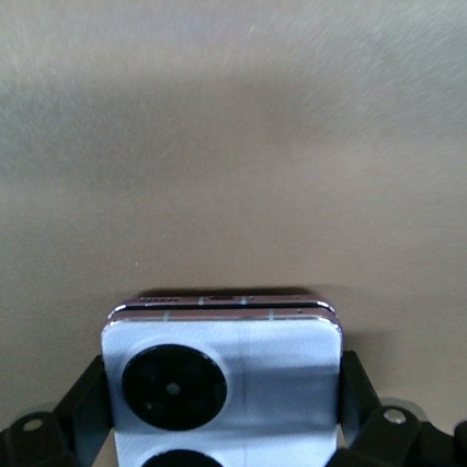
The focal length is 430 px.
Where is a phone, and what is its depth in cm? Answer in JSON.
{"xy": [224, 375], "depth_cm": 13.0}
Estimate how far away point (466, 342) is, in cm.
15.0
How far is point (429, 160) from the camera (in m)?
0.13
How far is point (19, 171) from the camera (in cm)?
13.2
